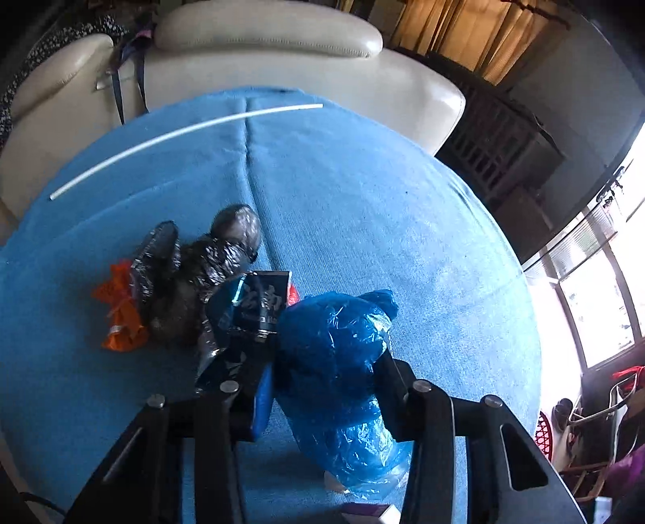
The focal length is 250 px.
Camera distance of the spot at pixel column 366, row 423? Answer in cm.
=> 11.0 centimeters
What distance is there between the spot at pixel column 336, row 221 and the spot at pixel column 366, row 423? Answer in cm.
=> 22.4 centimeters
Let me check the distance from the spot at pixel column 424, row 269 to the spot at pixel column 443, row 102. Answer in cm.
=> 60.4 centimeters
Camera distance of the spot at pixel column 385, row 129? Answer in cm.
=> 49.1 centimeters
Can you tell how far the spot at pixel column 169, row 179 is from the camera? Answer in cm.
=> 25.8 centimeters
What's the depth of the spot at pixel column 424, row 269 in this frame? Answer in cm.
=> 28.3 centimeters
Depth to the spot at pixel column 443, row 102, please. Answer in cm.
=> 52.8 centimeters
